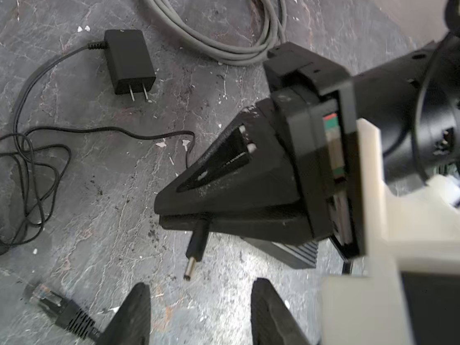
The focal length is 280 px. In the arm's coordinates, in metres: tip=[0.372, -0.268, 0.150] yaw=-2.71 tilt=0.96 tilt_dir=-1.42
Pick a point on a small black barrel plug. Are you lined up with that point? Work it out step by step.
Small black barrel plug: at (194, 250)
Going straight down, the gripper lands at: (130, 292)
Offset right in the image ~ 0.010 m
Offset up in the image ~ 0.019 m
Image right, in the arm's axes = (cos(yaw), sin(yaw)) = (cos(-2.71), sin(-2.71)) = (-0.908, -0.418)
Image up, in the arm's axes = (-sin(yaw), cos(yaw)) = (0.418, -0.908)
Move = offset right * image right + offset up * image up = 0.010 * (-0.908, -0.418) + 0.019 * (0.418, -0.908) = (-0.001, -0.021) m
Target = tip + move = (0.372, -0.268) + (-0.001, -0.021) = (0.371, -0.289) m
Length of the move = sqrt((-0.001)**2 + (-0.021)**2) = 0.021 m
Lined up (within 0.02 m)? 0.021 >= 0.02, so no
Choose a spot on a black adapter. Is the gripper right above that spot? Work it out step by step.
Black adapter: at (129, 60)
Going straight down, the gripper lands at: (130, 292)
Offset right in the image ~ -0.024 m
Offset up in the image ~ 0.174 m
Image right, in the arm's axes = (cos(yaw), sin(yaw)) = (cos(-2.71), sin(-2.71)) = (-0.908, -0.418)
Image up, in the arm's axes = (-sin(yaw), cos(yaw)) = (0.418, -0.908)
Move = offset right * image right + offset up * image up = -0.024 * (-0.908, -0.418) + 0.174 * (0.418, -0.908) = (0.095, -0.148) m
Target = tip + move = (0.372, -0.268) + (0.095, -0.148) = (0.467, -0.416) m
Length of the move = sqrt(0.095**2 + (-0.148)**2) = 0.176 m
Lined up (within 0.02 m)? 0.176 >= 0.02, so no
